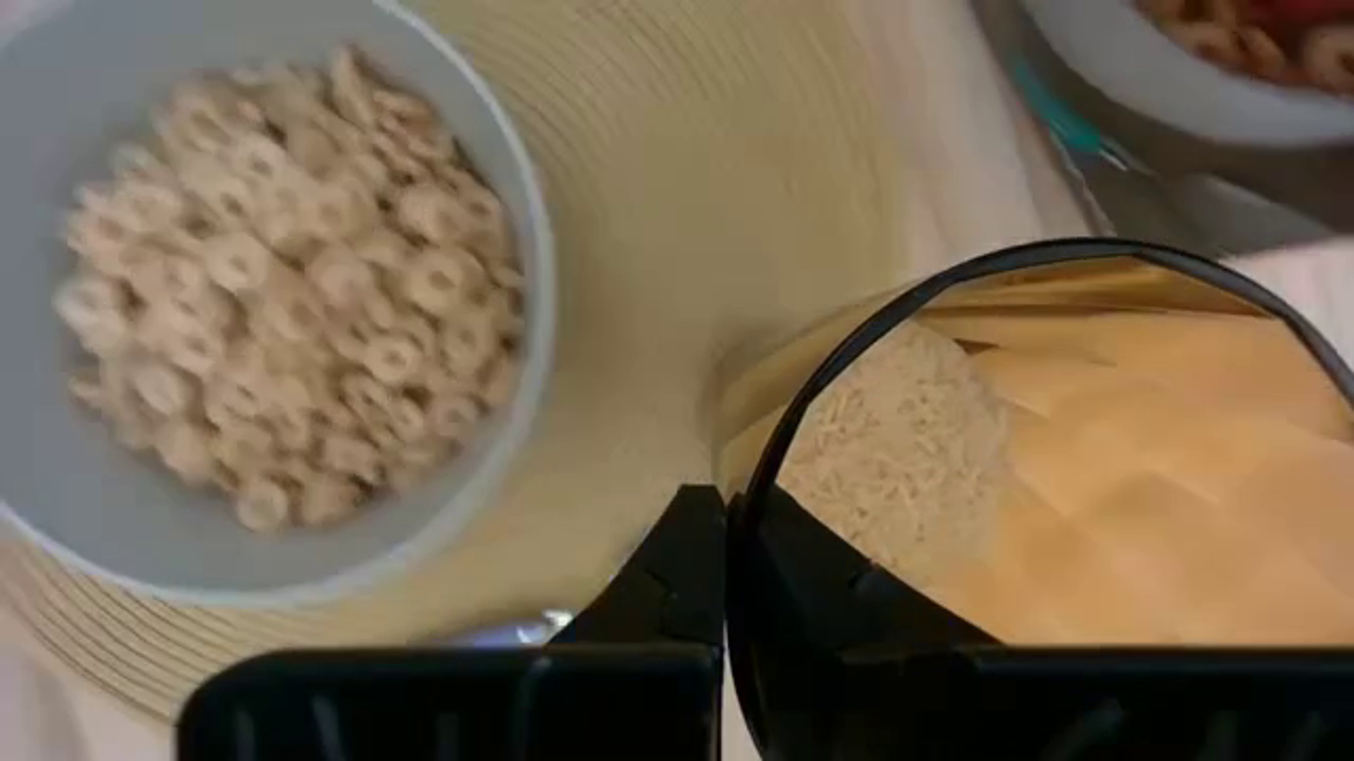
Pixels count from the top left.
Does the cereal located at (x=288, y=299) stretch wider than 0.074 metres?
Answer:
Yes.
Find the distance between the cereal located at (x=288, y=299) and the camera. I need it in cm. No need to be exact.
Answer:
19
